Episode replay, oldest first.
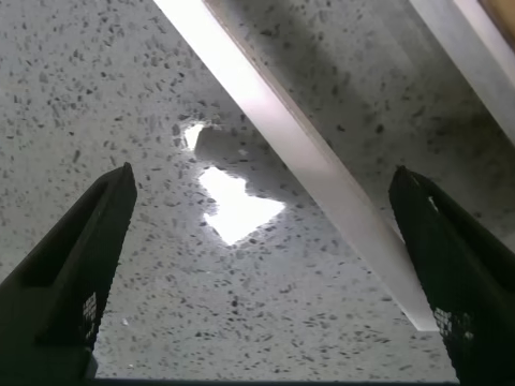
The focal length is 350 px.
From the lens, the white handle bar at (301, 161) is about 10.6 cm away.
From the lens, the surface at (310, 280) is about 16.2 cm away.
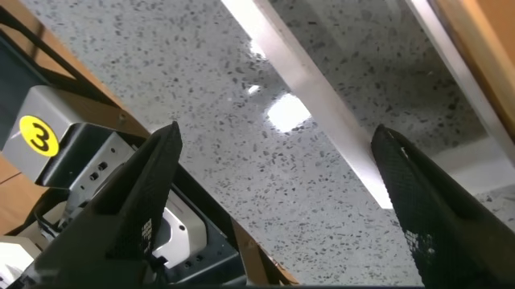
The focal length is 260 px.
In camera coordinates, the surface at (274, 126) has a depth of 16.6 cm.
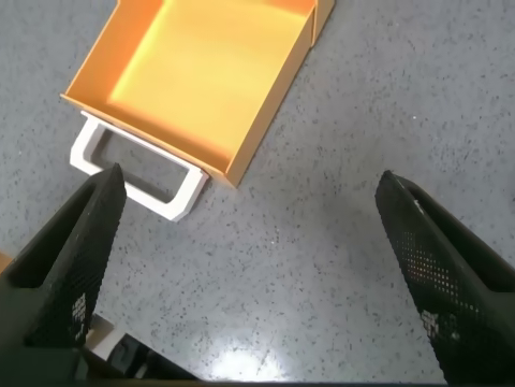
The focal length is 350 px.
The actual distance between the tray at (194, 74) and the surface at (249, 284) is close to 23.8 cm.
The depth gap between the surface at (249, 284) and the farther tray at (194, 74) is 5.6 cm.
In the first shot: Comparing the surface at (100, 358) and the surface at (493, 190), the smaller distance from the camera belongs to the surface at (493, 190).
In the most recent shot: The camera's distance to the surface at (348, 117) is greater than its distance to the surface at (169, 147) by 5.8 cm.
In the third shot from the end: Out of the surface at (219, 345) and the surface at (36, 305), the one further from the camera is the surface at (219, 345).
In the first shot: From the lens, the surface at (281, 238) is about 15.8 cm away.
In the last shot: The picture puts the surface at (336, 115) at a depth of 36.7 cm.
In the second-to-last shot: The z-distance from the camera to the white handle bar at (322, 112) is 11.7 cm.
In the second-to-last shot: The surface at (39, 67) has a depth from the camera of 26.2 cm.
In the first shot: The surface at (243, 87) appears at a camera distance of 10.2 cm.
